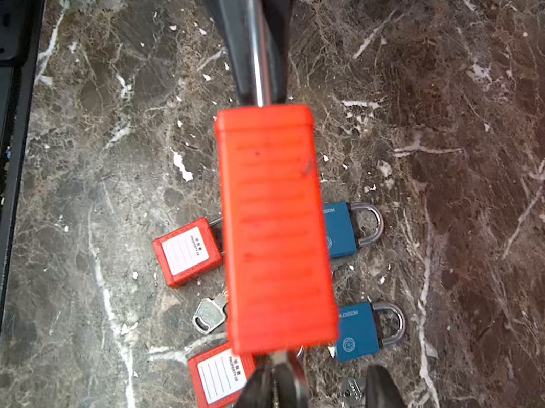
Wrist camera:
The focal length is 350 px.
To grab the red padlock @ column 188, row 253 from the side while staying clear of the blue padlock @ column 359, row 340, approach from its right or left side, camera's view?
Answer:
Left.
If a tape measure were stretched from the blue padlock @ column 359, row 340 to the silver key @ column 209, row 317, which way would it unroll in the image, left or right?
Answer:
Left.
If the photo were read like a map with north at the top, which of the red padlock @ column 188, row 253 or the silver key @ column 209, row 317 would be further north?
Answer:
The red padlock.
